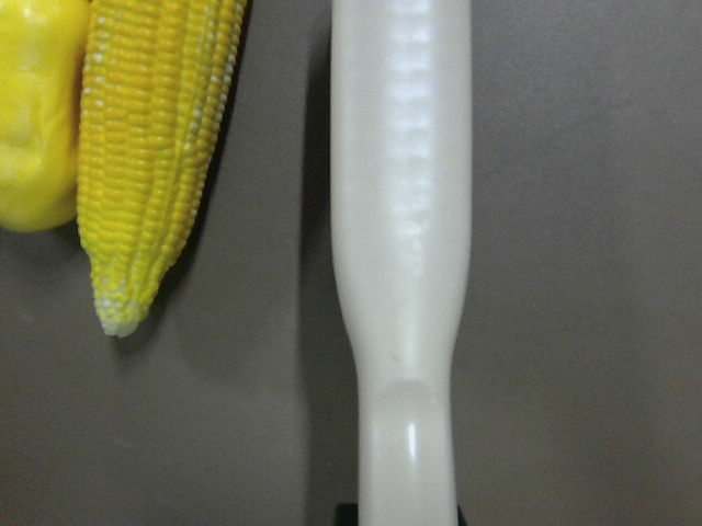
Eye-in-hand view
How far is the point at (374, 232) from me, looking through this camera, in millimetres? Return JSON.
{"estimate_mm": 125}
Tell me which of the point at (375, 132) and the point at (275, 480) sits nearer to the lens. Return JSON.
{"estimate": "point at (375, 132)"}
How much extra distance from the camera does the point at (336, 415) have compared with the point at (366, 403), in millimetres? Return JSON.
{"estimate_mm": 91}
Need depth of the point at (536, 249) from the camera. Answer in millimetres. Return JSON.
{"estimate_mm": 202}
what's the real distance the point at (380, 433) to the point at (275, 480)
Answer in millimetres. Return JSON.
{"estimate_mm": 119}
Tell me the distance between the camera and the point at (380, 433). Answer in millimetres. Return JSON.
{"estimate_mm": 121}
